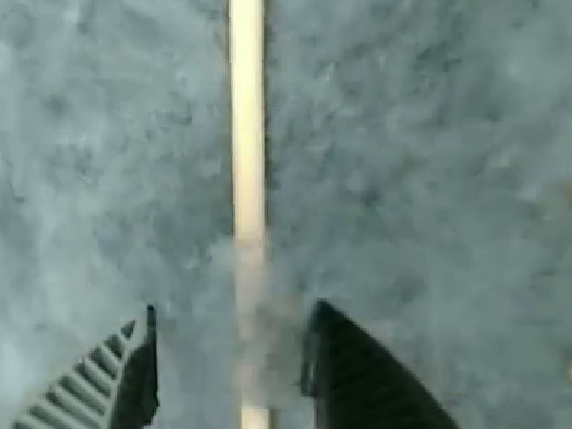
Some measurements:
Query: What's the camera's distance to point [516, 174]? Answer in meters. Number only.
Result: 0.128
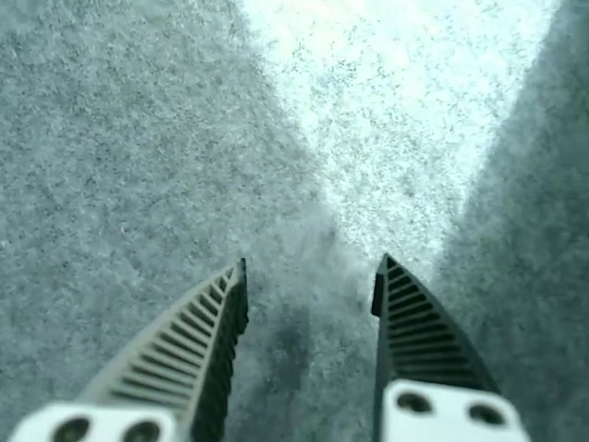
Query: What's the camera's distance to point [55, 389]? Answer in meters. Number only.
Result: 0.158
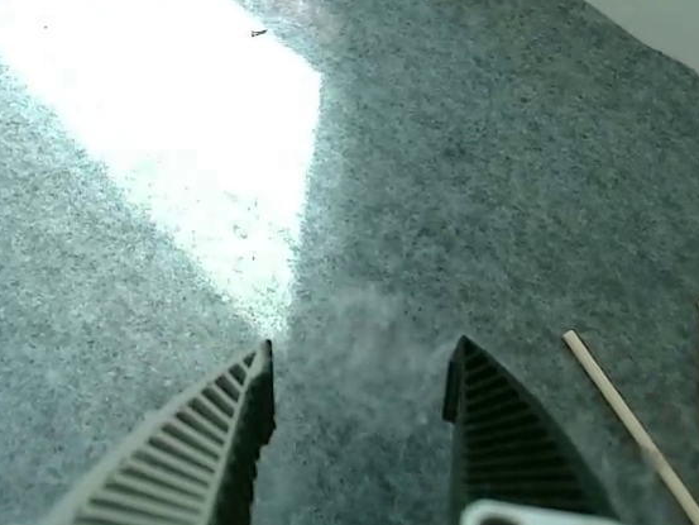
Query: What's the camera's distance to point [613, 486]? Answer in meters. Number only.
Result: 0.213
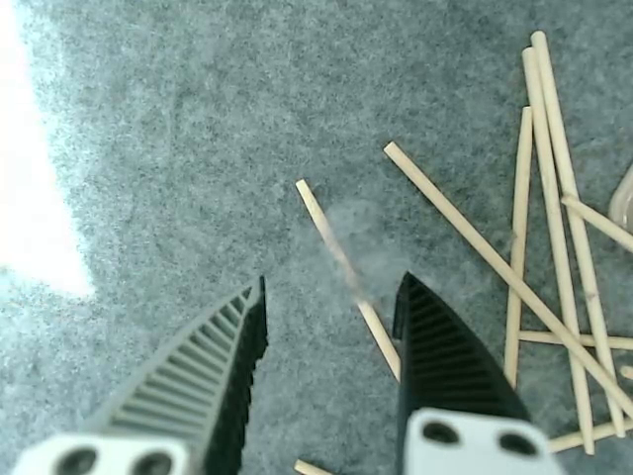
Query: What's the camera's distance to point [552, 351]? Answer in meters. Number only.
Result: 0.202
